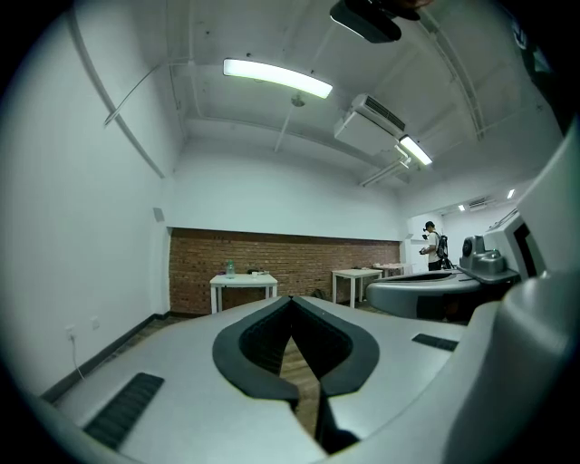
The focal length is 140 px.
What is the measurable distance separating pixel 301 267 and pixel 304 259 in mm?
163

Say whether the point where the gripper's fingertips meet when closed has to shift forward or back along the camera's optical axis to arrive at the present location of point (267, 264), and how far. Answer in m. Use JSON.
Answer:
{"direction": "forward", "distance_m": 2.120}

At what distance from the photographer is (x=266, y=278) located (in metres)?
1.79

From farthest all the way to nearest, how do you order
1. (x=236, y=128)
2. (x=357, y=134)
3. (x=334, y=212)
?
(x=334, y=212) → (x=236, y=128) → (x=357, y=134)

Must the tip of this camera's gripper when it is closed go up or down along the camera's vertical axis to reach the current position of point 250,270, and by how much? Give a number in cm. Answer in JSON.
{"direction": "down", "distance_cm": 57.3}

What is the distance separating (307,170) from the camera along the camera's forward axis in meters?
2.65

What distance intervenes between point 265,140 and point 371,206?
2.89 metres

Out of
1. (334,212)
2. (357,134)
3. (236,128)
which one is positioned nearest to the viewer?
(357,134)

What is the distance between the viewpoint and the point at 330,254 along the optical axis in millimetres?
2675

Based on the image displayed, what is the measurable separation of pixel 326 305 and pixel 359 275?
2.43m

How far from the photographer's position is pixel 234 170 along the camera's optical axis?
2.14m

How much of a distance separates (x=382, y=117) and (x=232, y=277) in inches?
114.95

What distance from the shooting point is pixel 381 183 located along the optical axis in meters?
3.54

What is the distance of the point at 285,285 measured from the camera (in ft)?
7.44

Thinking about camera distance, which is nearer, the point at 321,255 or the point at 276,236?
the point at 276,236

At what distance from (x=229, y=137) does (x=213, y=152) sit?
0.43 metres

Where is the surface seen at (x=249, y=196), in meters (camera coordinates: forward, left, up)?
(2.165, 0.675, 0.570)

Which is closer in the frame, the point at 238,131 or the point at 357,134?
the point at 357,134

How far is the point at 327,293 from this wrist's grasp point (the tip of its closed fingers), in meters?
2.79

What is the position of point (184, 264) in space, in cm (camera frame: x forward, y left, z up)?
(178.4, 164.4, -51.7)

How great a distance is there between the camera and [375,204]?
10.702 feet

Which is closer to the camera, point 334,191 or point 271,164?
point 271,164

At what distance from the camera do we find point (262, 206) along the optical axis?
2.22 m

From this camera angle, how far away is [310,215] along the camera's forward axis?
2.50 metres

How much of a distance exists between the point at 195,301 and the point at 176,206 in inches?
59.26

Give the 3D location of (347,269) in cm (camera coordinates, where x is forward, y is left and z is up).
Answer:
(277.8, -122.4, -83.8)

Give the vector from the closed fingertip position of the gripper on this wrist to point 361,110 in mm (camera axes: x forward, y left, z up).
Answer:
(1196, -893, 1605)
